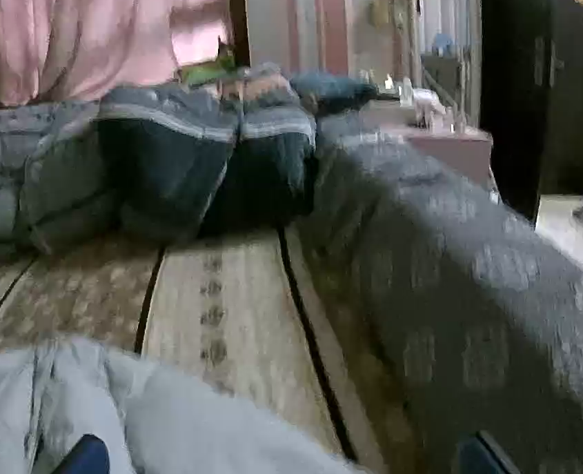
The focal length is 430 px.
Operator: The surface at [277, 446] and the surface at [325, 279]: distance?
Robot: about 43.9 centimeters
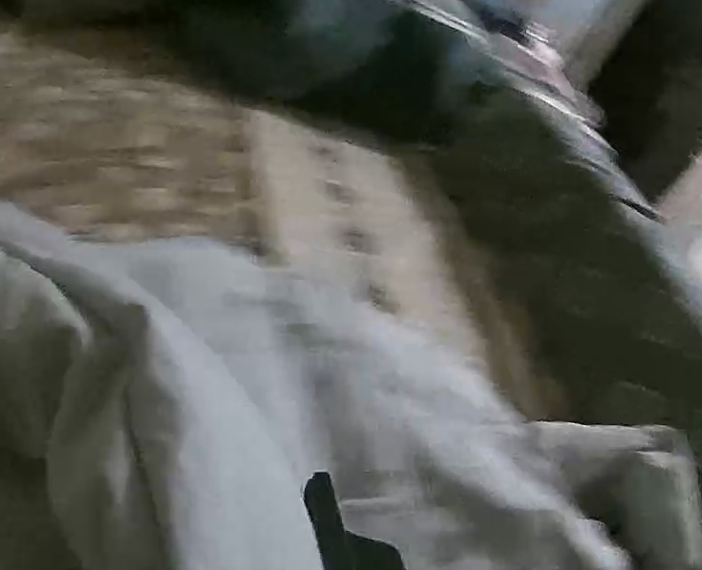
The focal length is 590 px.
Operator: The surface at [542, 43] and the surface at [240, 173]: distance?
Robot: about 134.7 centimeters
